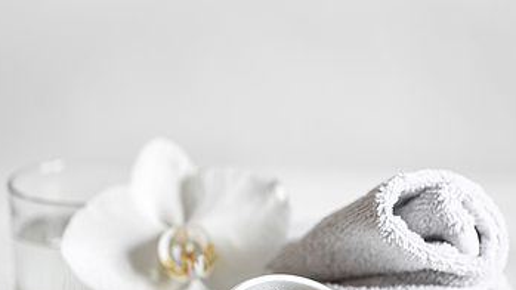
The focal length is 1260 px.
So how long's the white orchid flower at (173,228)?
0.112 m
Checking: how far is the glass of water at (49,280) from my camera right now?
0.605 m
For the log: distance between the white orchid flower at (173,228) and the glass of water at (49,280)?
0.064 m
